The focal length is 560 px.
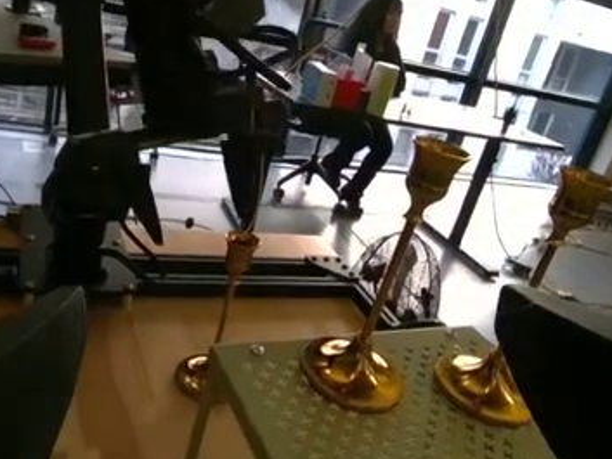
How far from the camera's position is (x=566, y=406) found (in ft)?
0.305

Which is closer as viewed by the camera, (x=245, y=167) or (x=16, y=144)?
(x=245, y=167)

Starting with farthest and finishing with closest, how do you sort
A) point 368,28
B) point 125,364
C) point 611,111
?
point 611,111 → point 368,28 → point 125,364

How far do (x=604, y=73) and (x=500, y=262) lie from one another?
8.458 ft

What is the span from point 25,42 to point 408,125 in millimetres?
1910

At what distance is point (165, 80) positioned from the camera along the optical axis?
16.33 inches

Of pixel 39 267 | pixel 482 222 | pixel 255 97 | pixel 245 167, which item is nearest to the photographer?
pixel 255 97

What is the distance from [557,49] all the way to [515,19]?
548 mm

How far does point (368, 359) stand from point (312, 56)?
2.569 metres

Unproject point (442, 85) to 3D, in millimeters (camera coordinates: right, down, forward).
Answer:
(1044, -1113, 4408)

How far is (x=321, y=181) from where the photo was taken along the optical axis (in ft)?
12.485

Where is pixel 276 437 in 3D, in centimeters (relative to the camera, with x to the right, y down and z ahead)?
(-1.7, 11.2, 30.5)

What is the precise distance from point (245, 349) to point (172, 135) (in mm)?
178

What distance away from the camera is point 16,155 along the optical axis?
3047 mm

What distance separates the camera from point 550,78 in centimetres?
485.2

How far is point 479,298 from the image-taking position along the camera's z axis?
3.023m

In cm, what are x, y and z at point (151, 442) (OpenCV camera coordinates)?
(-13.1, 18.1, 46.9)

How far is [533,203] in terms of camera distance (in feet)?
14.852

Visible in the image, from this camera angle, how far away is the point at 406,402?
366mm

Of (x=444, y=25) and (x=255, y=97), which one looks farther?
(x=444, y=25)

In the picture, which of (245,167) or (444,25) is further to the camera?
(444,25)

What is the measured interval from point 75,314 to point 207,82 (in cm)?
33.3

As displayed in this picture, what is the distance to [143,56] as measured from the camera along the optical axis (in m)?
0.414
